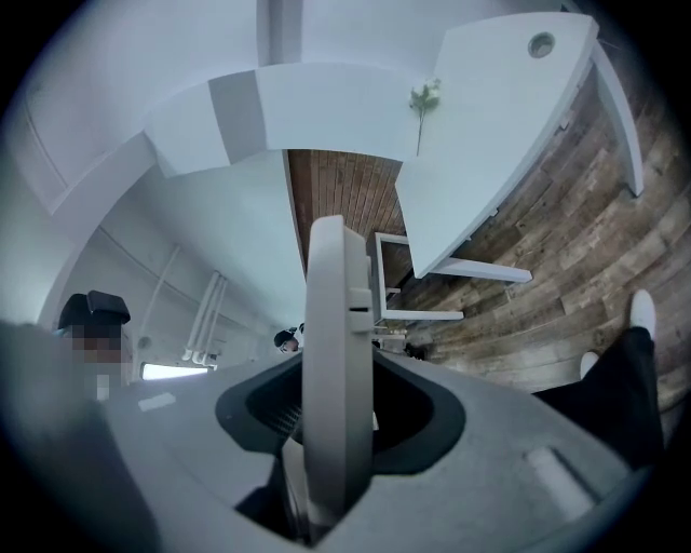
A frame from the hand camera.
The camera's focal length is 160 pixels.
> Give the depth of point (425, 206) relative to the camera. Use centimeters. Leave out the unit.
40.8
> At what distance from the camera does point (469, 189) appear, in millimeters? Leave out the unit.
254
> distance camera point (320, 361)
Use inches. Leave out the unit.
2.8
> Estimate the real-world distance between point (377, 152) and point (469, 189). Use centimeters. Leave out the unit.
25.3
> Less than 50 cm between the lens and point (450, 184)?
yes
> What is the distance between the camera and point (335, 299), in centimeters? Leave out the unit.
8.1
